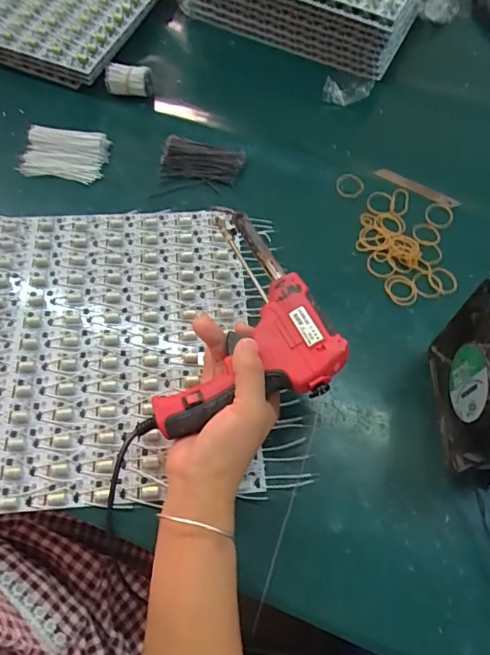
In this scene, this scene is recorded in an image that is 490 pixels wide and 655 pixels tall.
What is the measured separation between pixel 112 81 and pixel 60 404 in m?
0.40

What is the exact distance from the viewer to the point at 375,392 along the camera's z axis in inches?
16.90

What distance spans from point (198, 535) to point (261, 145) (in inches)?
16.91

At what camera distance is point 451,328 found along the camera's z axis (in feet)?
1.32

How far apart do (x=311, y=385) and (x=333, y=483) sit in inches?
3.77

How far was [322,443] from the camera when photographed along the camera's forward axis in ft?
1.31

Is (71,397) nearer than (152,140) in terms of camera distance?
Yes

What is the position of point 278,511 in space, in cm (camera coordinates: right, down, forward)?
(2.6, 14.1, 36.8)

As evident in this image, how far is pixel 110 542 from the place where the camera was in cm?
46.7

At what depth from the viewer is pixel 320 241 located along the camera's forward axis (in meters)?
0.50

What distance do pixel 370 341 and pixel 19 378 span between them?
0.32 meters

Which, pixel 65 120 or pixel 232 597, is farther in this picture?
pixel 65 120

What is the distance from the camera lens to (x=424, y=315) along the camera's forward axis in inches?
18.17

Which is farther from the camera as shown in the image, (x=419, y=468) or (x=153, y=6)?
(x=153, y=6)

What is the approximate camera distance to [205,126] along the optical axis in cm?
58.4

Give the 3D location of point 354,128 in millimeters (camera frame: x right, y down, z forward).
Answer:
(143, -258, 627)

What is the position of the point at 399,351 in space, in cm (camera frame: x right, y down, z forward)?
(14.4, 2.2, 44.7)

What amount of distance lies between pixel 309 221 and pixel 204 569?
35.3 cm

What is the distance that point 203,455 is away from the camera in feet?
1.07

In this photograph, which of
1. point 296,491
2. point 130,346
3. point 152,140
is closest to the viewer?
point 296,491

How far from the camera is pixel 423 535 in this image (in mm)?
370

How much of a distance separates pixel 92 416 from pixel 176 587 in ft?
0.50

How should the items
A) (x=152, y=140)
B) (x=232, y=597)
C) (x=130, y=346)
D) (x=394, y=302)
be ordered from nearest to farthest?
(x=232, y=597), (x=130, y=346), (x=394, y=302), (x=152, y=140)
